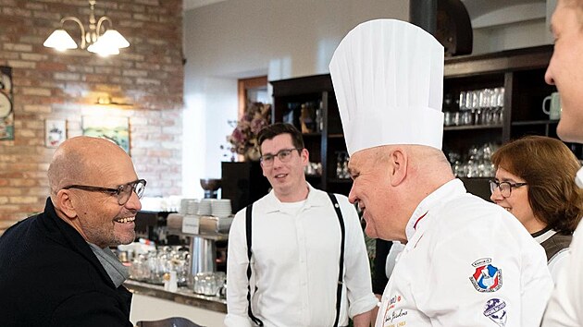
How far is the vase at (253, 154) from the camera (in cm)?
741.0
